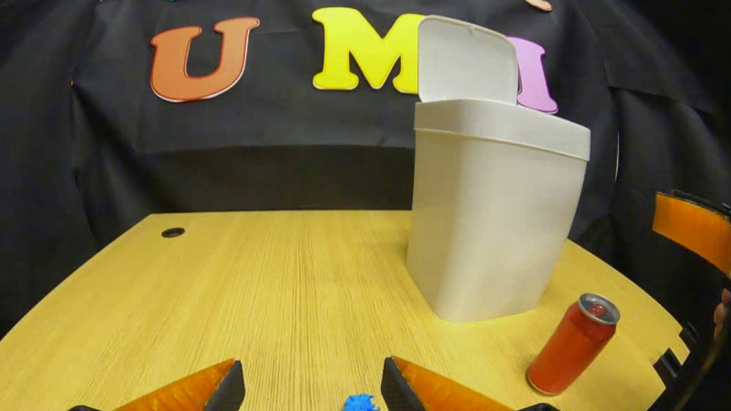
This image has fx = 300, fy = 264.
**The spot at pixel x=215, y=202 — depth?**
24.7 inches

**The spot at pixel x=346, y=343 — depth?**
9.2 inches

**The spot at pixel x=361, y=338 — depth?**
9.5 inches

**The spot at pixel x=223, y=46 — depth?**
21.9 inches

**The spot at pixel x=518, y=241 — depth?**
9.8 inches

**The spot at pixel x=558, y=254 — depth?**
10.5 inches

